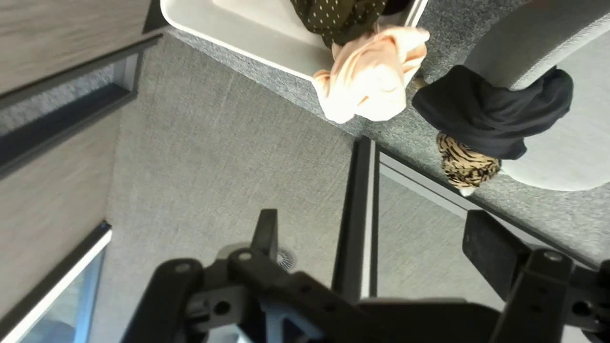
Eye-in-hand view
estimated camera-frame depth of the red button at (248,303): Can't see any red button
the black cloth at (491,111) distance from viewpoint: 0.5 metres
